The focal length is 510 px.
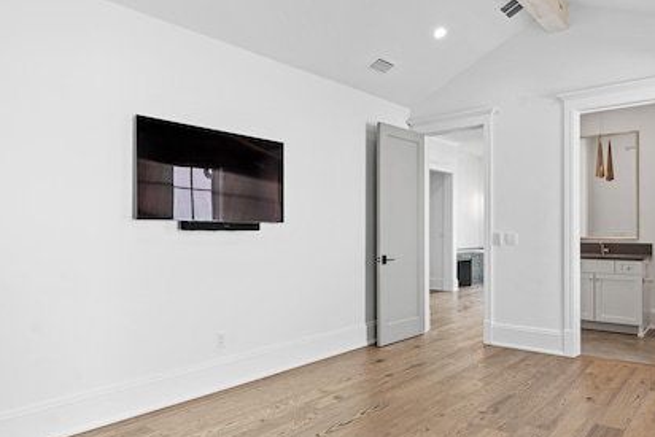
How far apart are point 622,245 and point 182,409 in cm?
503

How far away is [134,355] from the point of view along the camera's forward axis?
3522mm

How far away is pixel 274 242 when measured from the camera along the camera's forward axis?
14.5ft

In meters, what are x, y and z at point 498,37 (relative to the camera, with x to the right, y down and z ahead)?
(1.71, -1.80, 5.02)

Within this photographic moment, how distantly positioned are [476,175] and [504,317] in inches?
235

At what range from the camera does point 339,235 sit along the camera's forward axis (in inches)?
198

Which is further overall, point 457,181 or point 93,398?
point 457,181

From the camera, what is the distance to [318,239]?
4.82 m

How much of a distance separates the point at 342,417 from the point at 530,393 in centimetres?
140

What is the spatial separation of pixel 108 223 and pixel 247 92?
1533 millimetres

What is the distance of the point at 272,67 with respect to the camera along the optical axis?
448 centimetres

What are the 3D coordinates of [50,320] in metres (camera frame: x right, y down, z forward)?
(-1.59, 0.60, 3.17)

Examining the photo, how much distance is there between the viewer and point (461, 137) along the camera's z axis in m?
8.64

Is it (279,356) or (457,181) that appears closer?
(279,356)

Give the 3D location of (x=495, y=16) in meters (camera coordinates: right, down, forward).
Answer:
(1.56, -1.87, 4.69)

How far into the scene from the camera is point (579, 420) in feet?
9.74

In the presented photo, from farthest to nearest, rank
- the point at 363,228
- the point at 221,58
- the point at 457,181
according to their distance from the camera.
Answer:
the point at 457,181 → the point at 363,228 → the point at 221,58

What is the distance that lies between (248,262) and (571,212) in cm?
294

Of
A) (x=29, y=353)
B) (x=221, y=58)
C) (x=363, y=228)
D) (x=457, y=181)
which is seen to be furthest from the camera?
(x=457, y=181)

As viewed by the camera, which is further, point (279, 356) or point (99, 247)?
point (279, 356)

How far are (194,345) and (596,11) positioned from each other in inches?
176

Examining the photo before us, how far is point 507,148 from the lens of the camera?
500 cm

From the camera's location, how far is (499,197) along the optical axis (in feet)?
16.5
